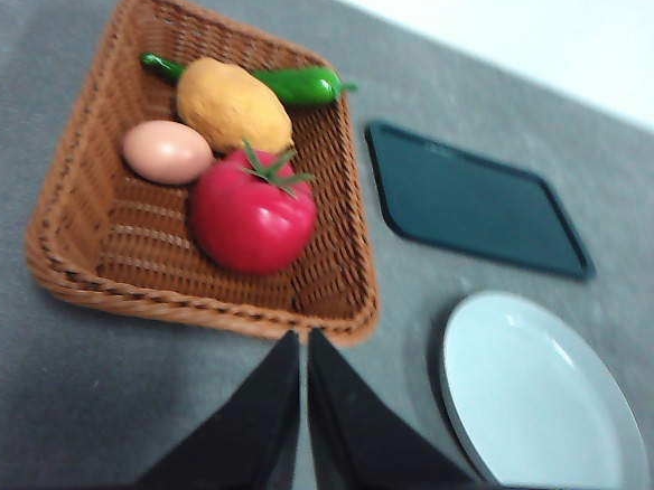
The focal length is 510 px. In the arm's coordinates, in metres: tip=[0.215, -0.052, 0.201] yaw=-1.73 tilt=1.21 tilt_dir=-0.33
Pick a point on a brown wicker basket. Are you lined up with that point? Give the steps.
Brown wicker basket: pixel (73, 238)
Where the gripper would land if it went straight down: below the picture
Offset right in the picture ≈ -0.078 m
Offset up in the picture ≈ 0.126 m
Picture right, in the arm's axes = (cos(yaw), sin(yaw)) = (cos(-1.73), sin(-1.73)) = (-0.159, -0.987)
Picture up, in the arm's axes = (-sin(yaw), cos(yaw)) = (0.987, -0.159)
Move = offset right × picture right + offset up × picture up = -0.078 × (-0.159, -0.987) + 0.126 × (0.987, -0.159) = (0.137, 0.057) m
Target = tip + move = (0.215, -0.052) + (0.137, 0.057) = (0.352, 0.005) m
Distance to move = √(0.137² + 0.057²) = 0.148 m
Lined up (within 0.02 m)? 0.148 ≥ 0.02, so no
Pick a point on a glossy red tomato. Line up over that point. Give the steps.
Glossy red tomato: pixel (252, 218)
Where the gripper would land if it went straight down: below the picture
Offset right in the picture ≈ 0.011 m
Offset up in the picture ≈ 0.147 m
Picture right, in the arm's axes = (cos(yaw), sin(yaw)) = (cos(-1.73), sin(-1.73)) = (-0.159, -0.987)
Picture up, in the arm's axes = (-sin(yaw), cos(yaw)) = (0.987, -0.159)
Move = offset right × picture right + offset up × picture up = 0.011 × (-0.159, -0.987) + 0.147 × (0.987, -0.159) = (0.143, -0.034) m
Target = tip + move = (0.215, -0.052) + (0.143, -0.034) = (0.358, -0.086) m
Distance to move = √(0.143² + (-0.034)²) = 0.147 m
Lined up already (within 0.02 m)? 0.147 ≥ 0.02, so no
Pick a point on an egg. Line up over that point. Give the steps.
Egg: pixel (167, 151)
Where the gripper would land if it went straight down: below the picture
Offset right in the picture ≈ -0.046 m
Offset up in the picture ≈ 0.208 m
Picture right, in the arm's axes = (cos(yaw), sin(yaw)) = (cos(-1.73), sin(-1.73)) = (-0.159, -0.987)
Picture up, in the arm's axes = (-sin(yaw), cos(yaw)) = (0.987, -0.159)
Move = offset right × picture right + offset up × picture up = -0.046 × (-0.159, -0.987) + 0.208 × (0.987, -0.159) = (0.213, 0.012) m
Target = tip + move = (0.215, -0.052) + (0.213, 0.012) = (0.428, -0.040) m
Distance to move = √(0.213² + 0.012²) = 0.213 m
Lined up already (within 0.02 m)? 0.213 ≥ 0.02, so no
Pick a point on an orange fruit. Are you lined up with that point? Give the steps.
Orange fruit: pixel (234, 104)
Where the gripper would land if it went straight down: below the picture
Offset right in the picture ≈ -0.012 m
Offset up in the picture ≈ 0.256 m
Picture right, in the arm's axes = (cos(yaw), sin(yaw)) = (cos(-1.73), sin(-1.73)) = (-0.159, -0.987)
Picture up, in the arm's axes = (-sin(yaw), cos(yaw)) = (0.987, -0.159)
Move = offset right × picture right + offset up × picture up = -0.012 × (-0.159, -0.987) + 0.256 × (0.987, -0.159) = (0.255, -0.029) m
Target = tip + move = (0.215, -0.052) + (0.255, -0.029) = (0.470, -0.081) m
Distance to move = √(0.255² + (-0.029)²) = 0.257 m
Lined up (within 0.02 m)? 0.257 ≥ 0.02, so no
